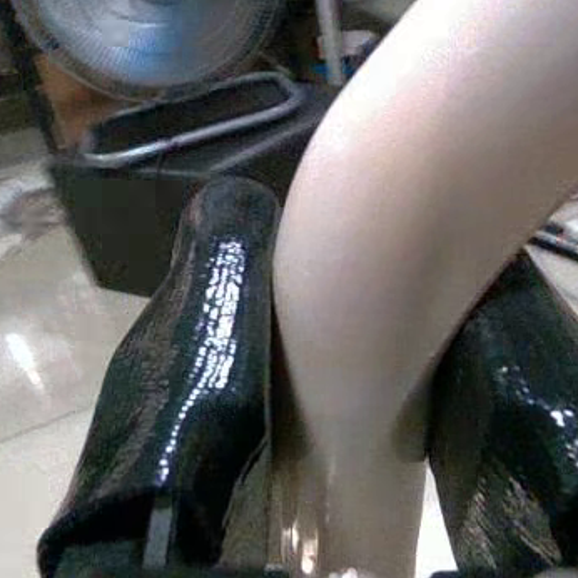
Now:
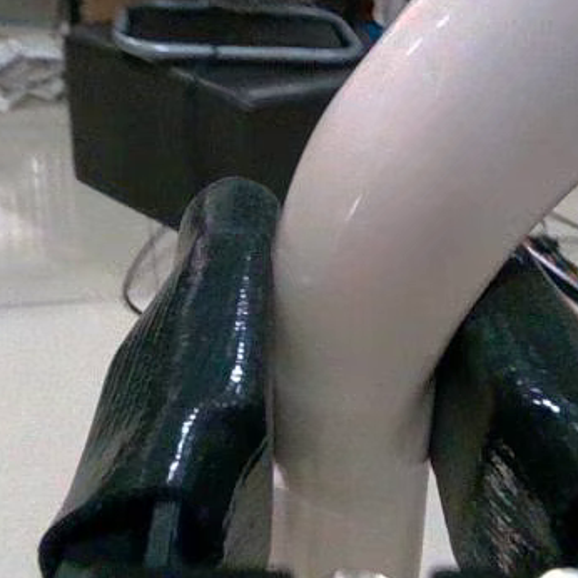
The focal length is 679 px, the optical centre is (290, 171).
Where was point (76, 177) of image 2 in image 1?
[95, 286]
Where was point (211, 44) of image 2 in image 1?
[166, 137]
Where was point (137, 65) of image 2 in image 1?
[112, 175]
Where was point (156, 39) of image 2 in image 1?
[121, 147]
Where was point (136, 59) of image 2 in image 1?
[108, 170]
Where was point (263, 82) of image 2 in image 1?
[222, 156]
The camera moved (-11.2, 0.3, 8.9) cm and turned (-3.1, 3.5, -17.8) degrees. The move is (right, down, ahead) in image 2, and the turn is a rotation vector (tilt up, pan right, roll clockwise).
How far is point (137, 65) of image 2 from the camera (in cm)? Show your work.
Match in image 1: (112, 175)
Lens distortion: small
Corrected for the turn = (112, 175) rotated by (3.1, -3.5, 17.8) degrees = (80, 76)
Shift in x = 80 − 137 = -57 px
Pixels from centre = 80 − 290 = -210 px
Depth = (focal length × move right − pixels from centre × move ahead) ÷ shift = (679 × (-11.2) − (-210) × 8.9) ÷ (-57) = (-7604.8 − (-1869)) ÷ (-57) = -5735.8 ÷ (-57) = 100.6 cm
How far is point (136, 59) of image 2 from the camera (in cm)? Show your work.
Match in image 1: (108, 170)
Lens distortion: small
Corrected for the turn = (108, 170) rotated by (3.1, -3.5, 17.8) degrees = (78, 70)
Shift in x = 78 − 136 = -58 px
Pixels from centre = 78 − 290 = -212 px
Depth = (focal length × move right − pixels from centre × move ahead) ÷ shift = (679 × (-11.2) − (-212) × 8.9) ÷ (-58) = (-7604.8 − (-1886.8)) ÷ (-58) = -5718 ÷ (-58) = 98.6 cm
